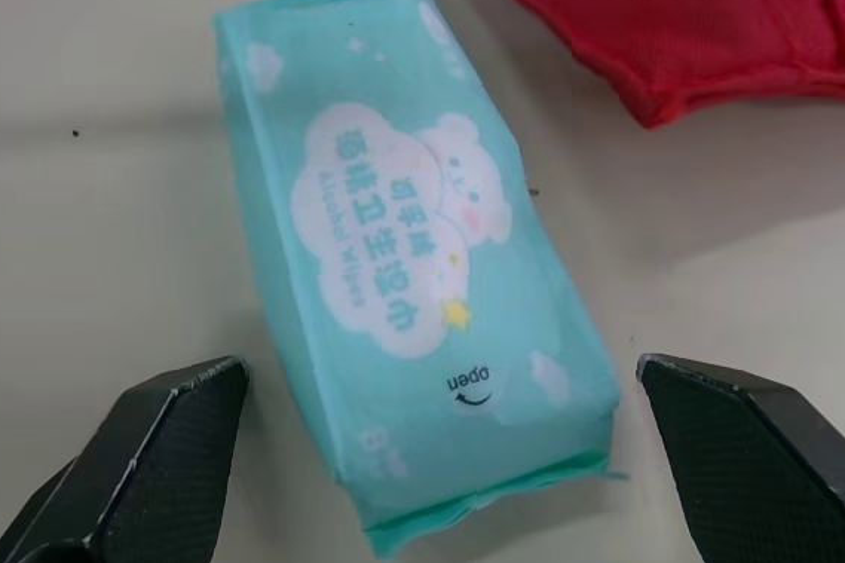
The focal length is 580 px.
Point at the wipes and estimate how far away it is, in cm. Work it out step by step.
Pixel: (404, 242)
Endpoints: (264, 299), (530, 197)
Size in the image = √((530 - 264)² + (299 - 197)²) = 285 px
Physical size ≈ 4.7 cm
Depth = focal length × physical size / size in the image = 580 × 4.7 / 285 = 9.6 cm
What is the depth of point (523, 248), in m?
0.093
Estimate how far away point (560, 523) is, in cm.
9.7
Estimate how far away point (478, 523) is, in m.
0.096
